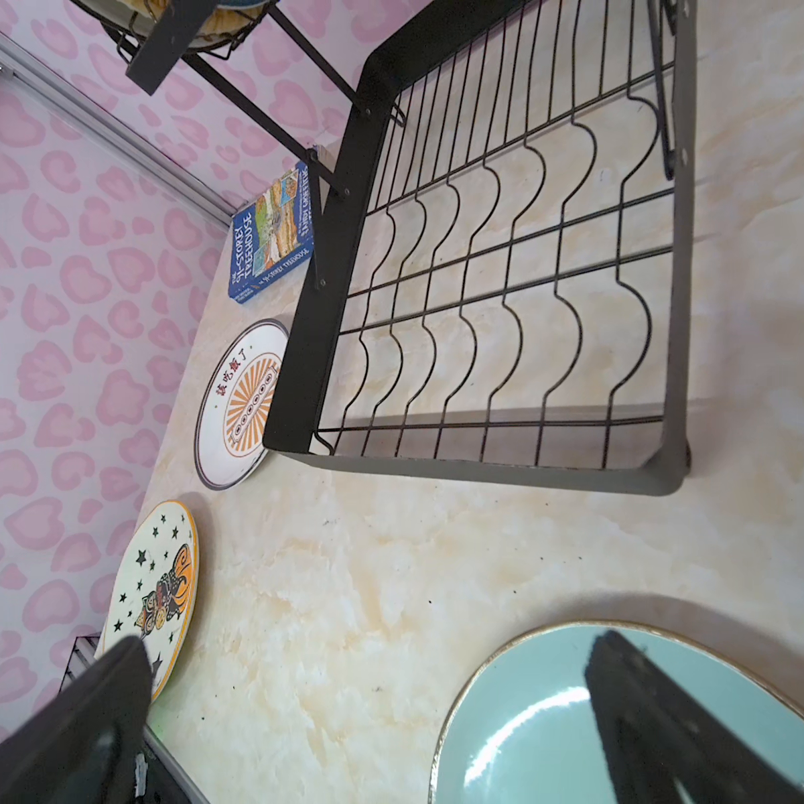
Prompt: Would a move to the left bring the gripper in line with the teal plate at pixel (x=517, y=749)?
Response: No

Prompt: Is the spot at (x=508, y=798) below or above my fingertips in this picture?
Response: Below

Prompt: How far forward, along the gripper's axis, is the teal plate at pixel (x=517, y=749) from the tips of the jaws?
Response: 69 millimetres

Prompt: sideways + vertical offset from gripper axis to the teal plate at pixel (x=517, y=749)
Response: Right: 81 millimetres and down: 164 millimetres

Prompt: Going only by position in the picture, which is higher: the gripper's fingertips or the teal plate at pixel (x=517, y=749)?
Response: The gripper's fingertips

